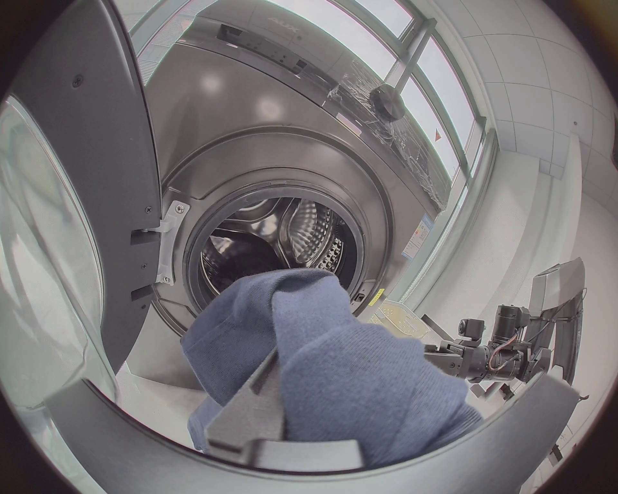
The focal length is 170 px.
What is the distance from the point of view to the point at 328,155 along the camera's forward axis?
0.692 ft

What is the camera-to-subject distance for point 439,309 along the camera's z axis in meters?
1.778

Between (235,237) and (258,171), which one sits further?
(235,237)

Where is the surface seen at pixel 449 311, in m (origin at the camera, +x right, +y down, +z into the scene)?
(1.813, 0.850, 1.675)

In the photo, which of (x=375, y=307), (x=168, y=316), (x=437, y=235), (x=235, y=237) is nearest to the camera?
(x=168, y=316)

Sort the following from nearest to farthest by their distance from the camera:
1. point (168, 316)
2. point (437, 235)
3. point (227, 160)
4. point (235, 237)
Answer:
point (227, 160)
point (168, 316)
point (235, 237)
point (437, 235)

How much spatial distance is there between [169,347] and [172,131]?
1.246 ft

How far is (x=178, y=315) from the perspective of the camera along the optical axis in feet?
0.765

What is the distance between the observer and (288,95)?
15.5 centimetres

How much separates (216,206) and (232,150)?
71 millimetres

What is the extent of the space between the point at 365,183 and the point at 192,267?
290 millimetres

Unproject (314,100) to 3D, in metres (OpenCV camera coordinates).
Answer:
(0.007, -0.179, 0.165)

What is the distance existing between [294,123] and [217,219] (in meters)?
0.154

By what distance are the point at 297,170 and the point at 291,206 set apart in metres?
0.309

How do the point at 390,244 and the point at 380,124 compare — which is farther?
the point at 390,244

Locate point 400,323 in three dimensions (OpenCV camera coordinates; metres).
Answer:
(0.556, 0.477, 0.884)

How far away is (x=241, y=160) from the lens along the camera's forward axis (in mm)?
180

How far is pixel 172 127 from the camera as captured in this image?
129mm

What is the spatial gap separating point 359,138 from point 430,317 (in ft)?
8.300

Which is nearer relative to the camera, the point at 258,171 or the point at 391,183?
the point at 258,171

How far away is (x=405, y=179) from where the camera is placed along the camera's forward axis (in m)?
0.263

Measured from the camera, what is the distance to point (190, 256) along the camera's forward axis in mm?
200

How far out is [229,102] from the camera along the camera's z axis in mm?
139
